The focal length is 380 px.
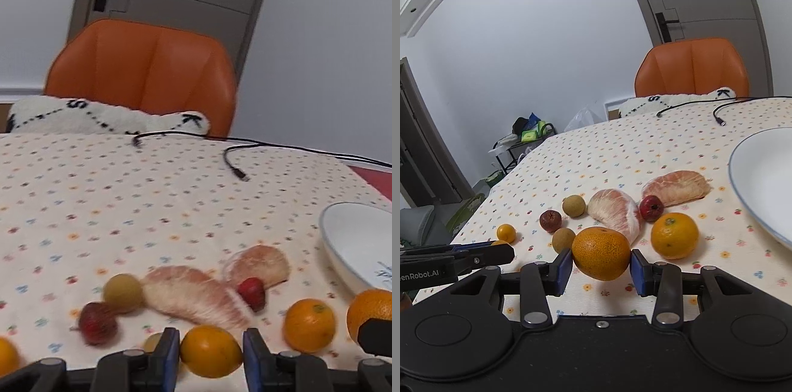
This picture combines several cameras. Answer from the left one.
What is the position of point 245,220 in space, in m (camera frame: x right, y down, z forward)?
(0.053, 0.026, 0.400)

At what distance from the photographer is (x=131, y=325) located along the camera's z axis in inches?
9.31

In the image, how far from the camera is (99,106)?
86.4cm

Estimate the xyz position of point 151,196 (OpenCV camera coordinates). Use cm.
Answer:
(-4.7, 0.1, 40.0)

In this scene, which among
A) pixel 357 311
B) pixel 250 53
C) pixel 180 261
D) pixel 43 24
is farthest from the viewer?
pixel 250 53

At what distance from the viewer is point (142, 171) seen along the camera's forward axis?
45.6 cm

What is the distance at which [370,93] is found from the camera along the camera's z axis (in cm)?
118.5

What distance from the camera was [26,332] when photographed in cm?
20.8

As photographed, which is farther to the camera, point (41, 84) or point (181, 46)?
point (41, 84)

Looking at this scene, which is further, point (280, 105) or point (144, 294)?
point (280, 105)

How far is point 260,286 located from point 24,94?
1600mm

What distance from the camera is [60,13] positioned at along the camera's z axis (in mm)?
1451

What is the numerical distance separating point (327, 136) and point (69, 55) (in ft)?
3.178

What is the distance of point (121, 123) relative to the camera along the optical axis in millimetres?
864

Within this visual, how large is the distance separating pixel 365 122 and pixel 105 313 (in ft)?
4.035

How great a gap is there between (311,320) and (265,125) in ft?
5.160

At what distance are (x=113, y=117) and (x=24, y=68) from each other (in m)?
0.948

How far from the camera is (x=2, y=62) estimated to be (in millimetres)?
1442

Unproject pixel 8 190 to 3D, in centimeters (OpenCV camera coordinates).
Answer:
(-19.1, -1.1, 35.3)

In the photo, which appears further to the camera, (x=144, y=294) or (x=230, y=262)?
(x=230, y=262)

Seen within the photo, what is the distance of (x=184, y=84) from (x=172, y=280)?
77.2cm

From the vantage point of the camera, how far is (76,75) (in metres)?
0.886

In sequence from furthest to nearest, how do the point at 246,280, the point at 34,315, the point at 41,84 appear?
the point at 41,84 > the point at 246,280 > the point at 34,315
